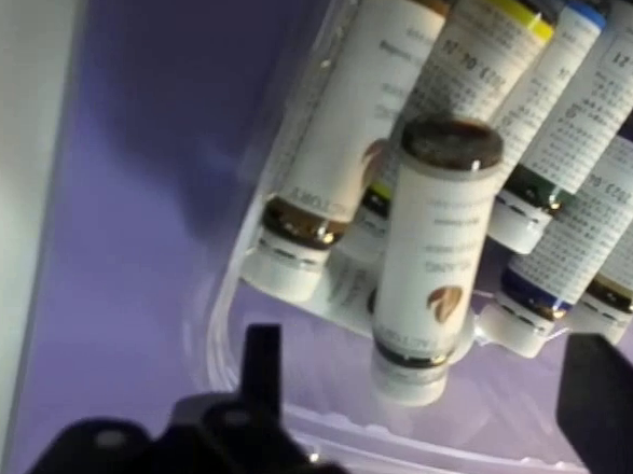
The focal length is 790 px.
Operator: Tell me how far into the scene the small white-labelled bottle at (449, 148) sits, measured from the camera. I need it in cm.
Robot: About 18.5 cm.
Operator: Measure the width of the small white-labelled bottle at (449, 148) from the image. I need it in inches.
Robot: Close to 0.9 in.
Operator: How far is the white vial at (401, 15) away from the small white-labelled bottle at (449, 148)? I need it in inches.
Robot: I get 1.3 in.
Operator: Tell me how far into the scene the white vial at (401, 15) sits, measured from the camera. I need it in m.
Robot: It's 0.168 m away.
